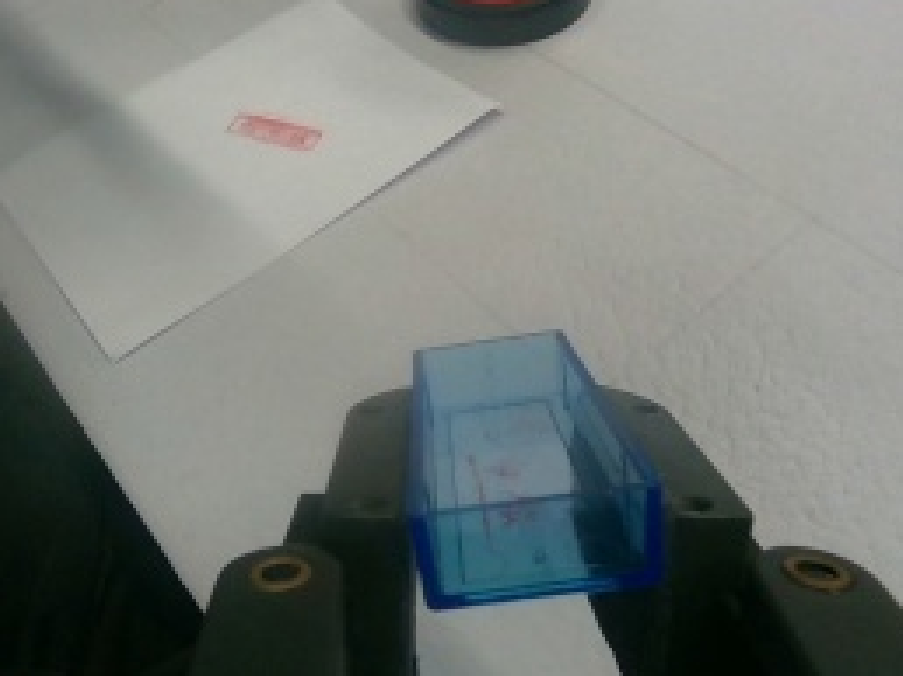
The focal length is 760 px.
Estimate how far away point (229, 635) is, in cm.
6.3
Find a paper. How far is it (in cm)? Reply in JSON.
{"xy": [162, 197], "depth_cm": 25.7}
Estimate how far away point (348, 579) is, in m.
0.078
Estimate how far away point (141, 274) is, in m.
0.240
